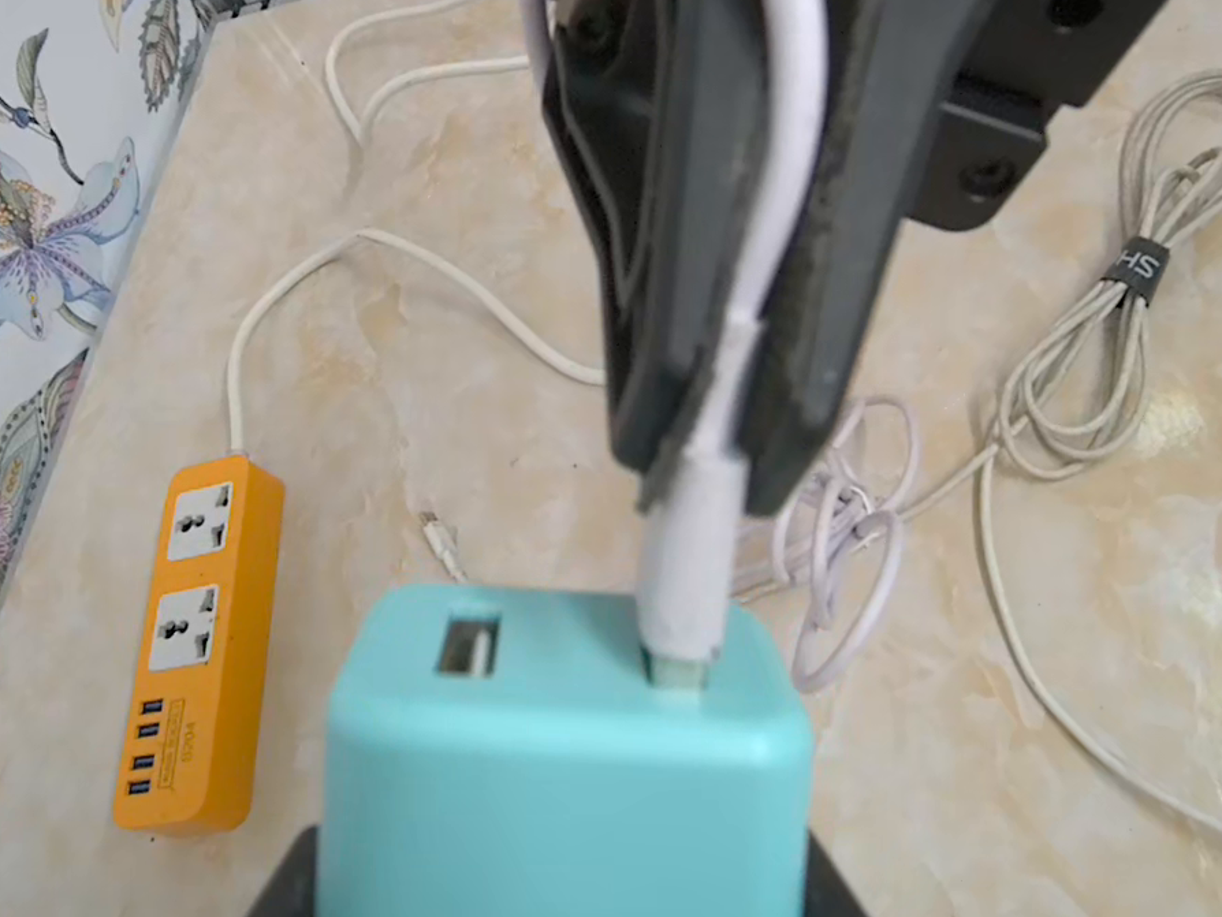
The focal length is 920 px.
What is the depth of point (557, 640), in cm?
8.1
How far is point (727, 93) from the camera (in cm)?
7.8
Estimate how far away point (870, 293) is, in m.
0.079
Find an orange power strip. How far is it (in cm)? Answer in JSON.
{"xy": [201, 666], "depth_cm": 41.5}
